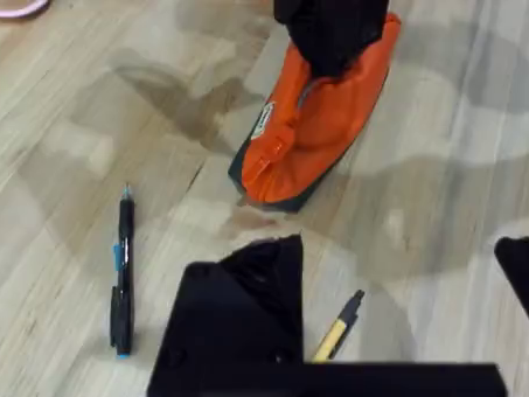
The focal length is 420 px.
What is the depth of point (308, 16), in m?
0.304
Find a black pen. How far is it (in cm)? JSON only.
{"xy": [122, 305], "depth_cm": 33.6}
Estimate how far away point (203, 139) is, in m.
0.409
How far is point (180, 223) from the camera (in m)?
0.376
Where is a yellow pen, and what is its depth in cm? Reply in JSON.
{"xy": [342, 326], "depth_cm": 36.2}
